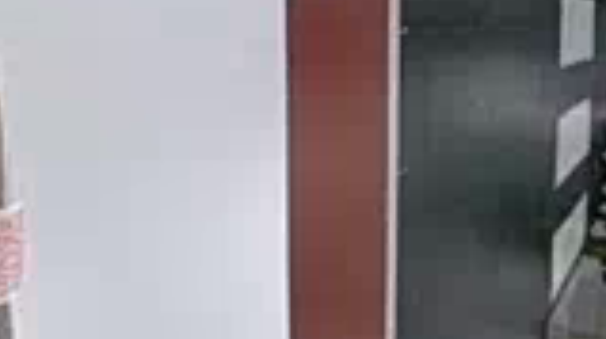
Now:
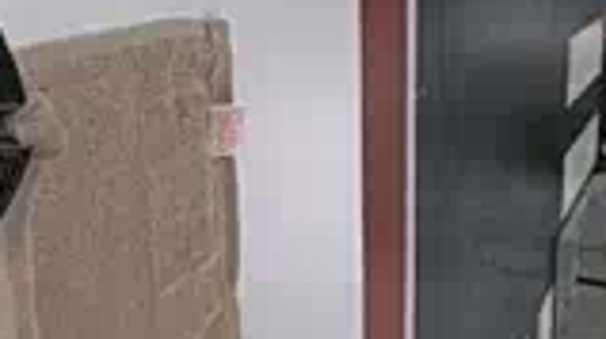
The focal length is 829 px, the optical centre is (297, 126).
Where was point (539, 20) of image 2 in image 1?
[526, 98]
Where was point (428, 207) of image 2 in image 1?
[410, 293]
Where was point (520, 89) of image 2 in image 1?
[506, 168]
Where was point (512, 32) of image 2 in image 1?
[499, 109]
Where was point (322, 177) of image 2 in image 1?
[222, 315]
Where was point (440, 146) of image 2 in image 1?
[423, 228]
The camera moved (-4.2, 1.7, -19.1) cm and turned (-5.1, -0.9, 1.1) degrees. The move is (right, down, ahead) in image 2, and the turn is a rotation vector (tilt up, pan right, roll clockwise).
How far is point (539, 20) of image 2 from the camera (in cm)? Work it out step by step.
In image 1: (526, 98)
Lens distortion: small
Corrected for the turn = (526, 98) rotated by (5.1, 0.9, -1.1) degrees = (541, 19)
Disparity in x = 541 - 539 = 2 px, too small to triangulate
Depth ≈ 529.1 cm
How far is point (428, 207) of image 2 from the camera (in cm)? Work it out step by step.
In image 1: (410, 293)
Lens distortion: small
Corrected for the turn = (410, 293) rotated by (5.1, 0.9, -1.1) degrees = (424, 215)
Disparity in y = 215 - 207 = 8 px, too small to triangulate
Depth ≈ 350.3 cm
